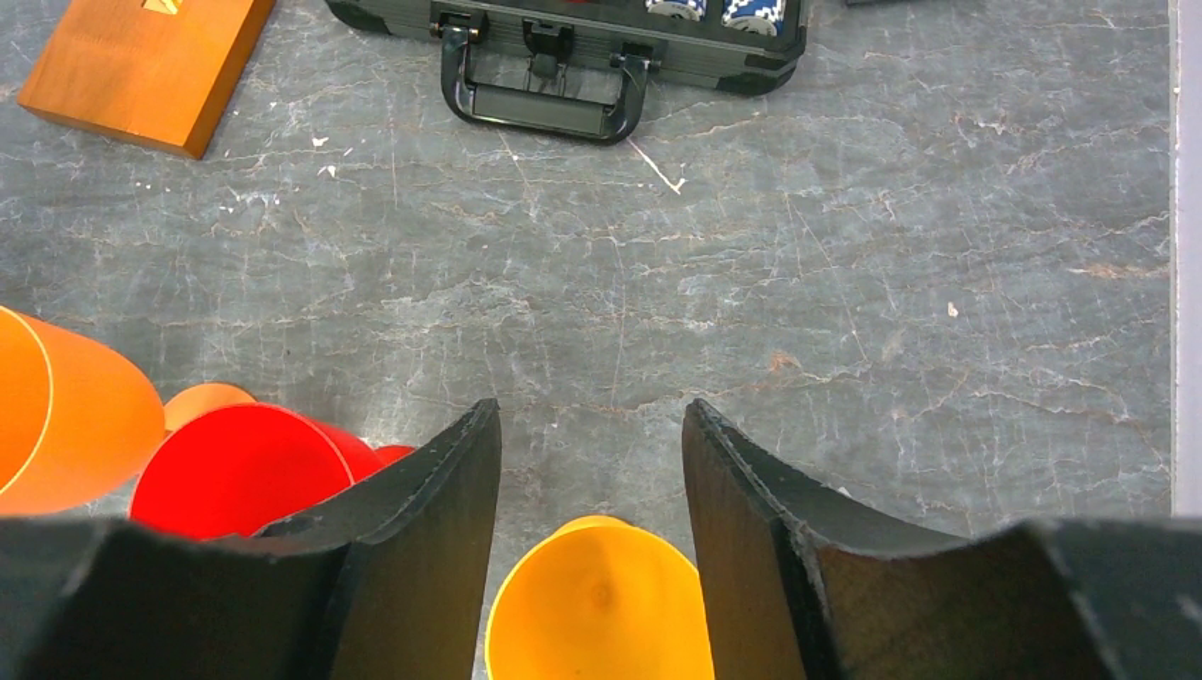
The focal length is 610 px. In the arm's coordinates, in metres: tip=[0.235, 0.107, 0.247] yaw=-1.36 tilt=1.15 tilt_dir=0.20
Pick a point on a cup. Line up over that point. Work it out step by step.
Cup: at (81, 407)
Spot straight below the gripper: (590, 467)
Error right in the picture ≈ -0.194 m
Error up in the picture ≈ 0.013 m
Picture right, in the arm's axes = (cos(yaw), sin(yaw)) = (cos(-1.36), sin(-1.36)) = (0.209, -0.978)
Picture up, in the arm's axes = (-sin(yaw), cos(yaw)) = (0.978, 0.209)
Move = error right × picture right + error up × picture up = -0.194 × (0.209, -0.978) + 0.013 × (0.978, 0.209) = (-0.028, 0.192) m
New position = tip + move = (0.235, 0.107) + (-0.028, 0.192) = (0.207, 0.299) m
Distance to move = √((-0.028)² + 0.192²) = 0.194 m
Lined up before moving (within 0.02 m)? 0.194 ≥ 0.02, so no
